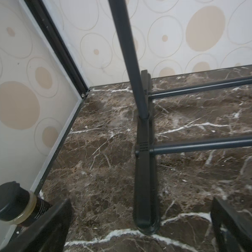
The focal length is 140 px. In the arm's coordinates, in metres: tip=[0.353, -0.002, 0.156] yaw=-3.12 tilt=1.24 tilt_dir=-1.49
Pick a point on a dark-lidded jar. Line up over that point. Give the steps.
Dark-lidded jar: at (6, 205)
Where the gripper would land: (160, 240)
Offset right in the picture ~ -0.174 m
Offset up in the picture ~ 0.024 m
Picture right, in the arm's axes = (cos(yaw), sin(yaw)) = (cos(-3.12), sin(-3.12)) = (-1.000, -0.022)
Picture up, in the arm's axes = (-sin(yaw), cos(yaw)) = (0.022, -1.000)
Move = offset right * picture right + offset up * picture up = -0.174 * (-1.000, -0.022) + 0.024 * (0.022, -1.000) = (0.175, -0.020) m
New position = tip + move = (0.353, -0.002) + (0.175, -0.020) = (0.528, -0.022) m
Length of the move = sqrt(0.175**2 + (-0.020)**2) = 0.176 m
Already lined up (within 0.02 m)? 0.176 >= 0.02, so no
